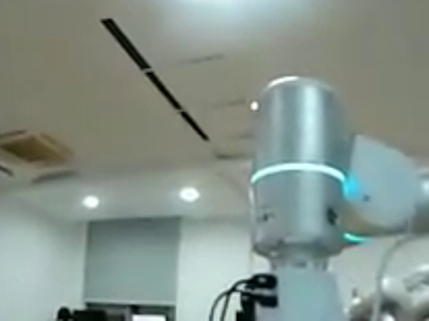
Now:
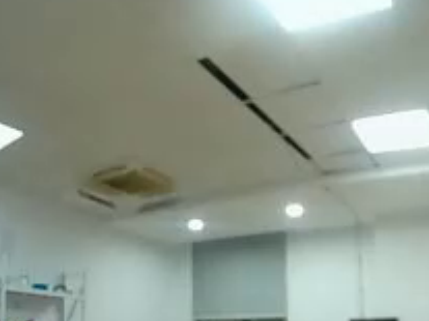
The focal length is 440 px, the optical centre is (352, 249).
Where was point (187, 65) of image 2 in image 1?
[92, 25]
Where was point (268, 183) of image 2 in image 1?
[165, 163]
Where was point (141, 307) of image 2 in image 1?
[32, 284]
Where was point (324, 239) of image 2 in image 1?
[216, 227]
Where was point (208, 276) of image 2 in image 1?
[101, 257]
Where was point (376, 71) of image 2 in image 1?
[281, 50]
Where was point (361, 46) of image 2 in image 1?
[268, 22]
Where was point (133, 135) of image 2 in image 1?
[34, 98]
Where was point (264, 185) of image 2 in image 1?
[161, 165]
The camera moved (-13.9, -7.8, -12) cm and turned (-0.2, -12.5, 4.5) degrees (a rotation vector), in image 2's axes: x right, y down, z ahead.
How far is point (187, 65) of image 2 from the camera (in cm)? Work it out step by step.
In image 1: (92, 25)
Lens distortion: too large to triangulate
Depth ≈ 243.8 cm
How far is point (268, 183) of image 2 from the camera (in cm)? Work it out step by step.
In image 1: (165, 163)
Lens distortion: too large to triangulate
Depth ≈ 447.9 cm
